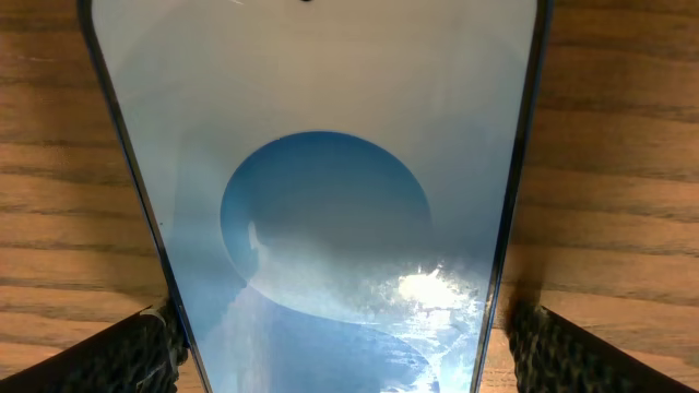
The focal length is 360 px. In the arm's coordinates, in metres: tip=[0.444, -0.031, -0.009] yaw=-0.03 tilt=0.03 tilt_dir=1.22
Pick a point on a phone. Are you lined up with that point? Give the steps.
Phone: at (323, 116)
Going straight down, the gripper lands at: (349, 322)
Error right in the picture: about -0.005 m
Error up in the picture: about 0.055 m
Picture right, in the arm's axes = (cos(yaw), sin(yaw)) = (cos(-0.03), sin(-0.03)) = (1.000, -0.030)
Picture up, in the arm's axes = (-sin(yaw), cos(yaw)) = (0.030, 1.000)
Move = error right * picture right + error up * picture up = -0.005 * (1.000, -0.030) + 0.055 * (0.030, 1.000) = (-0.003, 0.055) m
Goal = tip + move = (0.444, -0.031) + (-0.003, 0.055) = (0.441, 0.024) m
Distance to move = sqrt((-0.003)^2 + 0.055^2) = 0.055 m
Lined up (within 0.02 m)? 0.055 >= 0.02, so no
